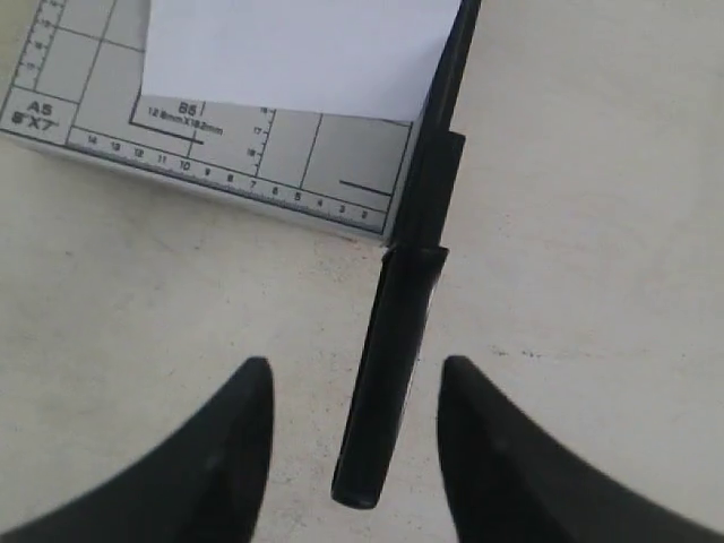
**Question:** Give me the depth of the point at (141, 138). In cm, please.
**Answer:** ~24.3 centimetres

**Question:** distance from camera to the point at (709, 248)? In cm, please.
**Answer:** ~28.7 centimetres

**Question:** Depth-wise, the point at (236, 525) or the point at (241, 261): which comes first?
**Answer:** the point at (236, 525)

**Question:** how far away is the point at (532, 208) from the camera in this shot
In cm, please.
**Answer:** ~28.5 centimetres

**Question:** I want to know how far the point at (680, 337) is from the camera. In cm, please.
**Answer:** ~28.2 centimetres

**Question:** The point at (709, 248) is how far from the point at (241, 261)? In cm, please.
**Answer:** ~23.7 centimetres

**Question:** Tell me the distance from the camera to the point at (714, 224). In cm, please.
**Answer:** ~28.8 centimetres

